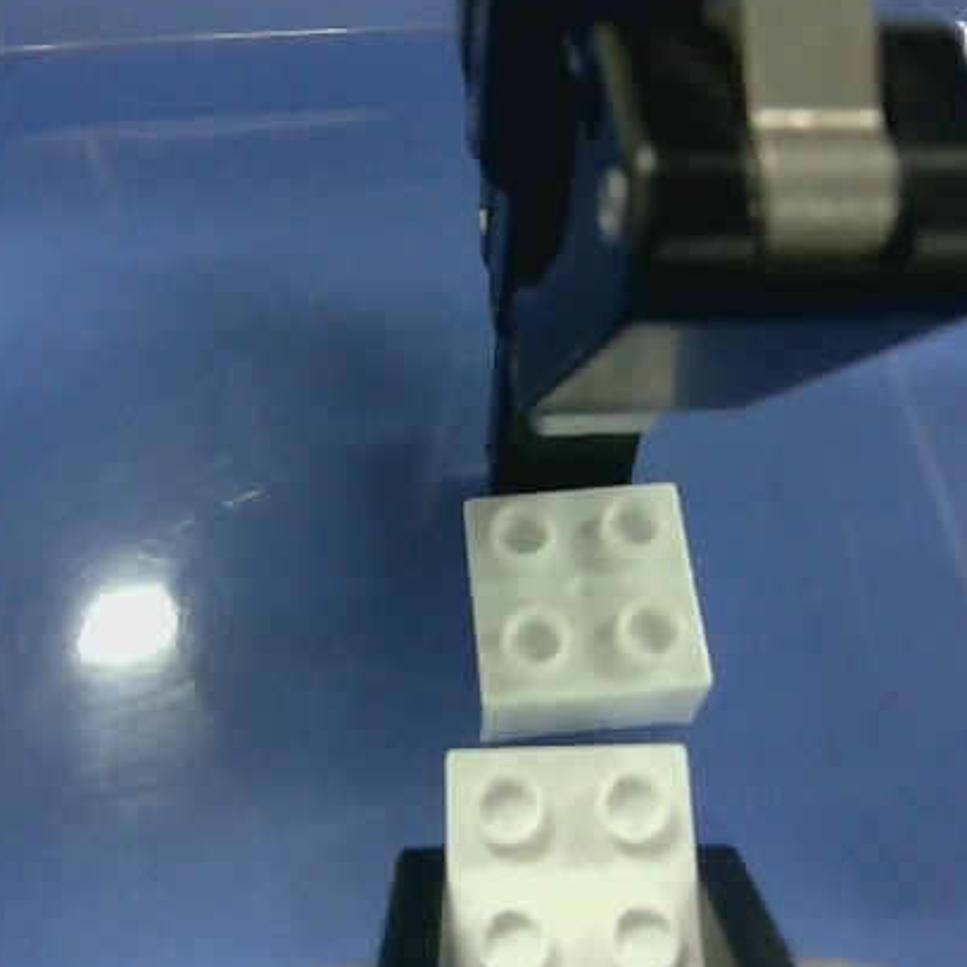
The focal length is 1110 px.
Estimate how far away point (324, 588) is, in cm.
17.8
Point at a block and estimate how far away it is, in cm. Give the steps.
Location: (571, 839)
Opposite edges: (447, 881), (694, 874)
Size in pixels = sqrt((694 - 447)^2 + (881 - 874)^2) = 247 px
Physical size: about 3.1 cm
Distance from the camera = focal length * physical size / size in pixels = 1110 * 3.1 / 247 = 13.9 cm
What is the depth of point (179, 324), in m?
0.202
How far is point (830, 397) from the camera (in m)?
0.192
